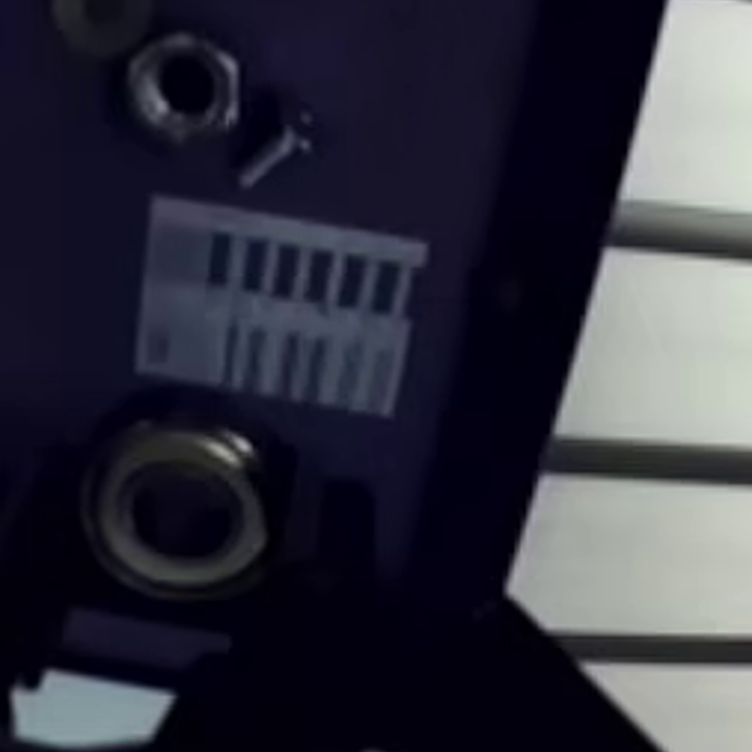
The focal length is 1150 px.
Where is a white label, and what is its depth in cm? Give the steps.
Position in the image: (274, 295)
Edge pixels: (144, 283), (408, 330)
Size in the image = √((408 − 144)² + (330 − 283)²) = 268 px
Physical size ≈ 4.9 cm
Depth = focal length × physical size ÷ size in the image = 1150 × 4.9 ÷ 268 = 21.0 cm
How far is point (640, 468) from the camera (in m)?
0.235
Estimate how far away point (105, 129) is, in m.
0.194
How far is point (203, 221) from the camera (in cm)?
20.1
